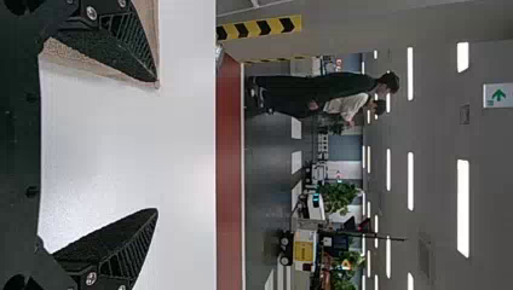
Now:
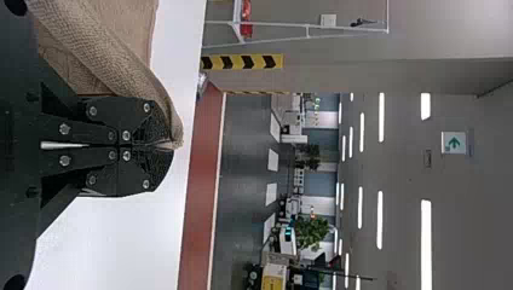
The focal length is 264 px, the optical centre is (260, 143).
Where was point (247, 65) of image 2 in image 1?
[263, 31]
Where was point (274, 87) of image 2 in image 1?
[292, 52]
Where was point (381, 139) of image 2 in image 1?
[411, 97]
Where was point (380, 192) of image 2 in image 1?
[410, 154]
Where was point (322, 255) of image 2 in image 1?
[351, 219]
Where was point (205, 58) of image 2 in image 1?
[219, 28]
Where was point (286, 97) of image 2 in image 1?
[306, 62]
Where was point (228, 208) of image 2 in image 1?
[255, 180]
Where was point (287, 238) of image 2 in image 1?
[315, 204]
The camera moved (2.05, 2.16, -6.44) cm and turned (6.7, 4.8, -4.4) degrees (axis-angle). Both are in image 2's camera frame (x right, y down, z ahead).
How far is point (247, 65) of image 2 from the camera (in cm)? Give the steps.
Match in image 1: (263, 31)
Lens distortion: small
With the camera's turn undone = (263, 31) rotated by (-6.7, -4.8, 4.4) degrees = (248, 65)
Shift in x = 248 - 247 = 1 px, too small to triangulate
Depth ≈ 228.0 cm
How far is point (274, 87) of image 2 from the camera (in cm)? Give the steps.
Match in image 1: (292, 52)
Lens distortion: small
With the camera's turn undone = (292, 52) rotated by (-6.7, -4.8, 4.4) degrees = (275, 88)
Shift in x = 275 - 274 = 1 px, too small to triangulate
Depth ≈ 277.5 cm
